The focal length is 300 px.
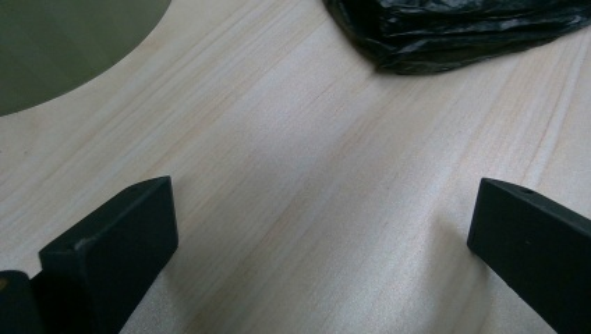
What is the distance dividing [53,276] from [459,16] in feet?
0.543

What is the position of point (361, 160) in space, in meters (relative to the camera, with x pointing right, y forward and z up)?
(0.024, 0.110, 0.002)

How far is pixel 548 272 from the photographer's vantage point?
0.064 m

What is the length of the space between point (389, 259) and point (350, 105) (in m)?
0.061

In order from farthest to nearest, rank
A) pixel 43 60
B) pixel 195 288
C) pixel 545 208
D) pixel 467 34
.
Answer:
pixel 467 34 → pixel 43 60 → pixel 195 288 → pixel 545 208

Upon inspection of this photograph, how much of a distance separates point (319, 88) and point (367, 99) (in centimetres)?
2.0

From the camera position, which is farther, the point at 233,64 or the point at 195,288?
the point at 233,64

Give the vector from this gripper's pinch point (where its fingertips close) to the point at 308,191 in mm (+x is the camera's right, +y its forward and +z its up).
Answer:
(-5, -9, -1)

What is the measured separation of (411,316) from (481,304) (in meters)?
0.022

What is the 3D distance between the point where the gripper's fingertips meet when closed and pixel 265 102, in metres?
0.041

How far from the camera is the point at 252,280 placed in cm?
9.1

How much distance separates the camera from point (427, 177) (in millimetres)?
107

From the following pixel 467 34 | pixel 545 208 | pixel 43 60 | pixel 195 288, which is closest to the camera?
pixel 545 208

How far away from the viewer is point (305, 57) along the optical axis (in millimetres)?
133

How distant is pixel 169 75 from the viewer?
0.128 metres

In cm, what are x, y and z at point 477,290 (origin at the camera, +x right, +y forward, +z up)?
(5.5, 9.1, -3.7)

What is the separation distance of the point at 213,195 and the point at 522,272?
0.089 m

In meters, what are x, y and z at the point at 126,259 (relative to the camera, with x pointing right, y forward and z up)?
(-0.036, 0.064, -0.020)

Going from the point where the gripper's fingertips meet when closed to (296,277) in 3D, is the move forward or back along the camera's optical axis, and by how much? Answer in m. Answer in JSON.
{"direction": "back", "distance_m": 0.022}

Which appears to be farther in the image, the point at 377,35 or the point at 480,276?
the point at 377,35

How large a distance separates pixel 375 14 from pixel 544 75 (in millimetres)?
78

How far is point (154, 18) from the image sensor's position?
0.140 meters

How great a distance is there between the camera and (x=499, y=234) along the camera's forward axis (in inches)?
2.99

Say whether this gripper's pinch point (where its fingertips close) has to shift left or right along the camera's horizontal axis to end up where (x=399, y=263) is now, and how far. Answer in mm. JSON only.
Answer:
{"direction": "right", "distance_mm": 23}

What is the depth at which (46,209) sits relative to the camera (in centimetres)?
10.1

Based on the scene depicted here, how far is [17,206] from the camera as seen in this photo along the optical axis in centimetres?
10.2

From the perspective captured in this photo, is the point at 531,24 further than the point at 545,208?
Yes
